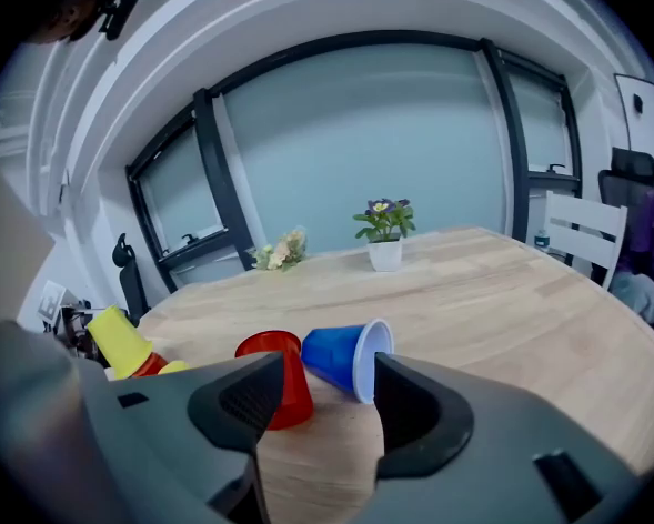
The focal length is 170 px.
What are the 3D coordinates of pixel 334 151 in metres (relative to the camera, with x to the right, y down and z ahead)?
(0.038, -0.556, 0.760)

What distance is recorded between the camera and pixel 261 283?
476mm

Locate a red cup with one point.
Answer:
(293, 389)

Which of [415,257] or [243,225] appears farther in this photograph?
[243,225]

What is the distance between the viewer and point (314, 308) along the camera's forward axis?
294mm

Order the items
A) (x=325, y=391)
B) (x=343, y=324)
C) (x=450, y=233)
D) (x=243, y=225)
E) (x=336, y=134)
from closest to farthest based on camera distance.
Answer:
(x=325, y=391) → (x=343, y=324) → (x=450, y=233) → (x=336, y=134) → (x=243, y=225)

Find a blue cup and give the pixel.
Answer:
[344,359]

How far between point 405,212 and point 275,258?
0.407 meters

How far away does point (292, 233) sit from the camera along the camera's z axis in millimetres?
538

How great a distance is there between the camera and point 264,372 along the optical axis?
0.235 feet

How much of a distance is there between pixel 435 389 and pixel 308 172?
933 millimetres

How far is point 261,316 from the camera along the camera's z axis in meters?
0.310

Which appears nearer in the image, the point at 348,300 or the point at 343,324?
the point at 343,324

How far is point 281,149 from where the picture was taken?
0.778m

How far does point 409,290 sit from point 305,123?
2.989 feet

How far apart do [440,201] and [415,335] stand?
0.891 m

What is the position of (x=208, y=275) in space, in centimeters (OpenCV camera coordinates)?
(-89.2, 9.6, 110.4)

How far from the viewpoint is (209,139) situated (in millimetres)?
682

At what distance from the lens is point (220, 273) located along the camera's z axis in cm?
108.2
